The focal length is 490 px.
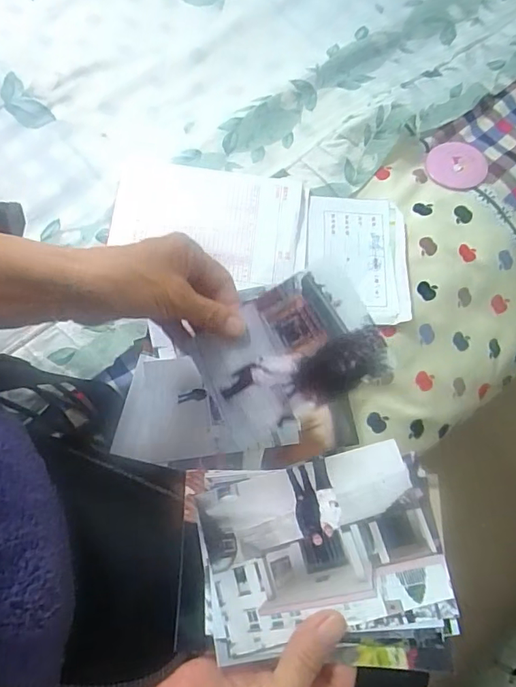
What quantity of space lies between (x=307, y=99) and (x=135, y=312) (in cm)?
39.6

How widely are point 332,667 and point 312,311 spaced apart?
0.686 feet

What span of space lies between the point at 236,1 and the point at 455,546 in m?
0.979

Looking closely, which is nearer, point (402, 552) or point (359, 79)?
point (402, 552)

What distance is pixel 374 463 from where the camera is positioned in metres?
0.293

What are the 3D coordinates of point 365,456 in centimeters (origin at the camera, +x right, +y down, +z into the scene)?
(6.5, 6.7, 29.5)

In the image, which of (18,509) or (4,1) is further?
(4,1)

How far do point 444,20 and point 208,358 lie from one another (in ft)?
1.971

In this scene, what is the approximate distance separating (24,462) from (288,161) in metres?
0.409

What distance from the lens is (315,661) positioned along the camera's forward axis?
0.834 ft

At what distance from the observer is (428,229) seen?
1.729 feet

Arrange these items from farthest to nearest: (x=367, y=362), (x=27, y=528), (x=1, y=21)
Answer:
(x=1, y=21), (x=367, y=362), (x=27, y=528)

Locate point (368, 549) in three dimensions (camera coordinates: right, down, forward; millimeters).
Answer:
(63, 116, 279)

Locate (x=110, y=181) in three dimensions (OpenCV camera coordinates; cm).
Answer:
(-15.7, -17.3, 52.5)

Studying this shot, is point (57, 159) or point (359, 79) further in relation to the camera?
point (359, 79)

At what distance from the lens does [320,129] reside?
0.572 m

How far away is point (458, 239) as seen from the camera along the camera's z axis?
1.735 ft

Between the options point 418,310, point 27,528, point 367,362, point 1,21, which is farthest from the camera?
point 1,21

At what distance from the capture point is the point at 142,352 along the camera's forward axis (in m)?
0.444

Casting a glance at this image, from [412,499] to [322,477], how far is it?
5.3cm

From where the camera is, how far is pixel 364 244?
0.511m

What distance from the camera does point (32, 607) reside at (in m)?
0.252

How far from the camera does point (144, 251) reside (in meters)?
0.317
